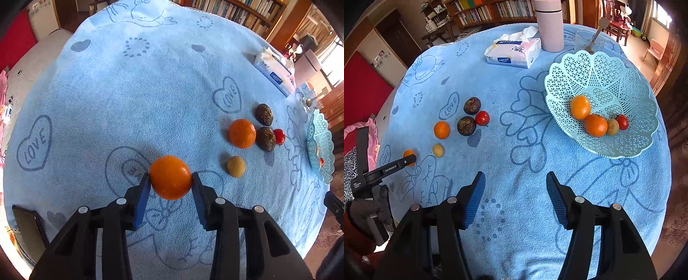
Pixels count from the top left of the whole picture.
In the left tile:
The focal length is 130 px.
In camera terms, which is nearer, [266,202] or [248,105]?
[266,202]

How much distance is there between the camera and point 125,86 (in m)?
0.170

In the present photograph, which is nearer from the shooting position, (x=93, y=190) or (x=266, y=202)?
(x=93, y=190)

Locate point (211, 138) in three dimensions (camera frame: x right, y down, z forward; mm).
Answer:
(54, -5, 169)

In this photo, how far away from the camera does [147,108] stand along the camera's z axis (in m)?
0.167

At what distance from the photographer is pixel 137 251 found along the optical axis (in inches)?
4.49

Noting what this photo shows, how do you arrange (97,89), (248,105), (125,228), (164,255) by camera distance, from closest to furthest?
(125,228)
(164,255)
(97,89)
(248,105)

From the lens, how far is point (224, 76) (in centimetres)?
20.6

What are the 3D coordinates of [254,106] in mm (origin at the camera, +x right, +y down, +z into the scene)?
(155, -66, 202)

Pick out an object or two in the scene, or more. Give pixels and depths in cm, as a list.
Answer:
- blue cloth (150, 97): 17.2 cm
- orange (170, 180): 10.6 cm

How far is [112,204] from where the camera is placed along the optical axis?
2.82 inches

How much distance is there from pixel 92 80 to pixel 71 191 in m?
0.150

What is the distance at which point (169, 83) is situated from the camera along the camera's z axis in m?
0.183

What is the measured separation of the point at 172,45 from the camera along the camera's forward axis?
8.21 inches

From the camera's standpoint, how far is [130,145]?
15.3cm

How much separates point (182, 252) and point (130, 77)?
0.811 ft

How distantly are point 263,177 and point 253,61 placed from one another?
28.2cm

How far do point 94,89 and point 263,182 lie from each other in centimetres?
28.6
